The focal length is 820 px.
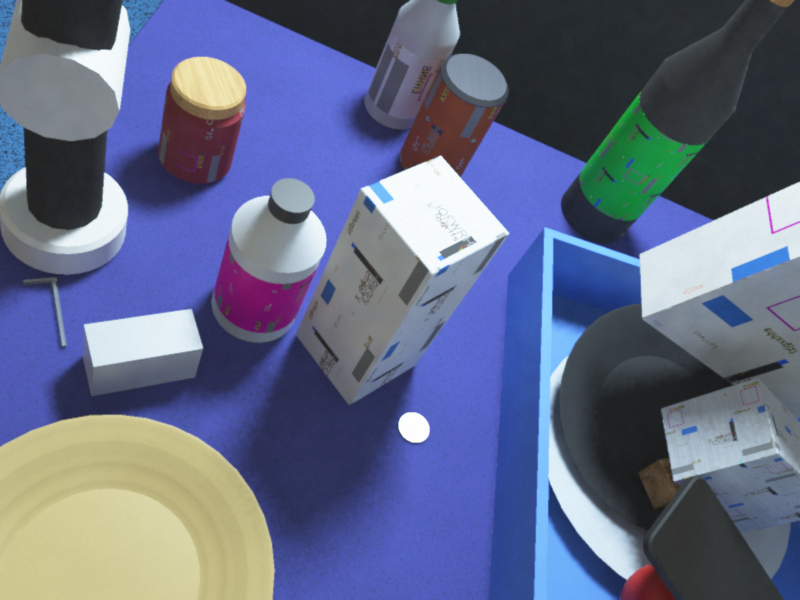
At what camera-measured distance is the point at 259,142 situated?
0.771 meters

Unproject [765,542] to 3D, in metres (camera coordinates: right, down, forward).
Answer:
(0.308, 0.204, 0.690)

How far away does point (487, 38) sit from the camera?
39.21 inches

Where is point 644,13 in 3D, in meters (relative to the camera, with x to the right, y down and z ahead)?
(0.276, -0.323, 0.925)

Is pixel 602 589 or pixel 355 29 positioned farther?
pixel 355 29

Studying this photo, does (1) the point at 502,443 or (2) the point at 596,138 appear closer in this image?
(1) the point at 502,443

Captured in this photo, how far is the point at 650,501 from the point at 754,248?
0.231 metres

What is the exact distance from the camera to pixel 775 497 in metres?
0.615

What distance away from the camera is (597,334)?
70.9cm

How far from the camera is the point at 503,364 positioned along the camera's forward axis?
0.721 m

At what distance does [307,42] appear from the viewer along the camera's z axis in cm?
87.2

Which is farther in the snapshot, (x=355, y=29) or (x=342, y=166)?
(x=355, y=29)

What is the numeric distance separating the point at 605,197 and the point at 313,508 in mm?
420

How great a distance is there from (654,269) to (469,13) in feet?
1.566

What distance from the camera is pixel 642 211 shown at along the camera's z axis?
0.819m

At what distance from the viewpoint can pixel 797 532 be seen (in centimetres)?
72.5

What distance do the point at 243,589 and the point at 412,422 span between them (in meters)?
0.191
